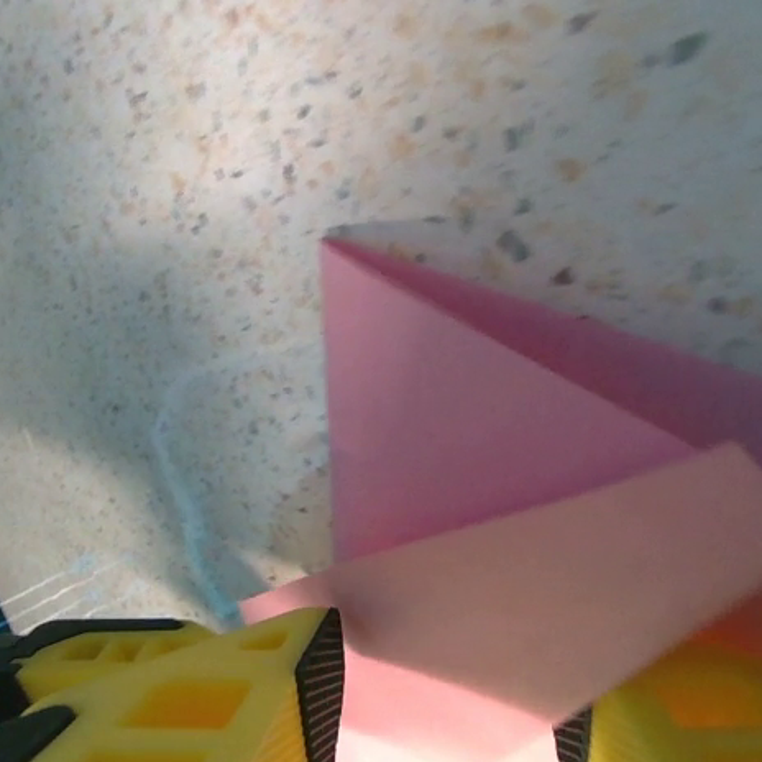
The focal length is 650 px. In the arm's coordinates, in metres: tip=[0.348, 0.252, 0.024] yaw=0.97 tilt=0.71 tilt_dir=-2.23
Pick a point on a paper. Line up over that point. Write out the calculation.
Paper: pixel (532, 544)
Where the gripper would land: (468, 619)
Offset right in the picture ≈ 0.008 m
Offset up in the picture ≈ 0.015 m
Picture right, in the arm's axes = (cos(yaw), sin(yaw)) = (cos(0.97), sin(0.97)) = (0.565, 0.825)
Picture up, in the arm's axes = (-sin(yaw), cos(yaw)) = (-0.825, 0.565)
Move = offset right × picture right + offset up × picture up = 0.008 × (0.565, 0.825) + 0.015 × (-0.825, 0.565) = (-0.008, 0.015) m
Goal = tip + move = (0.348, 0.252) + (-0.008, 0.015) = (0.340, 0.267) m
Distance to move = √((-0.008)² + 0.015²) = 0.017 m
Already lined up (within 0.02 m)? 0.017 < 0.02, so yes
